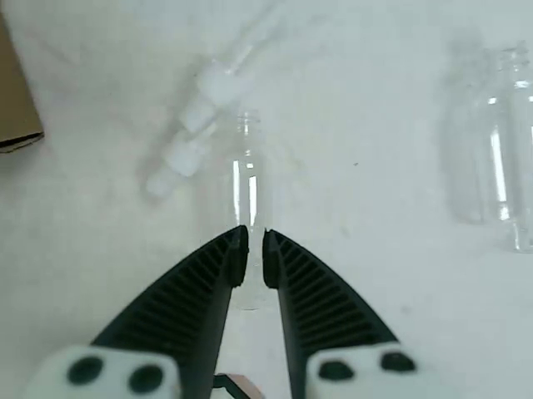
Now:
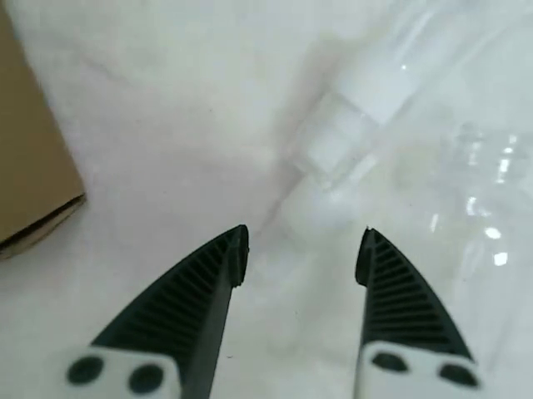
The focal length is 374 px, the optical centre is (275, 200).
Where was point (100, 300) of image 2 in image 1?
[80, 217]
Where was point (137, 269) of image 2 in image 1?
[109, 199]
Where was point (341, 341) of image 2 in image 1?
hidden
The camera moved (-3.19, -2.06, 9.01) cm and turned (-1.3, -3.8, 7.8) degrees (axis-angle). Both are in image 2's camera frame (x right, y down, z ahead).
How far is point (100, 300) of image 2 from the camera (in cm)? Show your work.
In image 1: (80, 217)
Lens distortion: small
Corrected for the turn = (80, 217) rotated by (1.3, 3.8, -7.8) degrees = (114, 232)
Parallax in y = 232 - 300 = -68 px
Pixels from centre = 232 - 200 = 32 px
Depth = (focal length * move down - pixels from centre * move ahead) / parallax = (374 * (-2.06) - 32 * 9.01) / (-68) = (-770.44 - 288.32) / (-68) = -1058.76 / (-68) = 15.6 cm
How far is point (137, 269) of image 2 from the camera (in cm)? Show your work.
In image 1: (109, 199)
Lens distortion: small
Corrected for the turn = (109, 199) rotated by (1.3, 3.8, -7.8) degrees = (139, 211)
Parallax in y = 211 - 269 = -58 px
Pixels from centre = 211 - 200 = 11 px
Depth = (focal length * move down - pixels from centre * move ahead) / parallax = (374 * (-2.06) - 11 * 9.01) / (-58) = (-770.44 - 99.11) / (-58) = -869.55 / (-58) = 15.0 cm
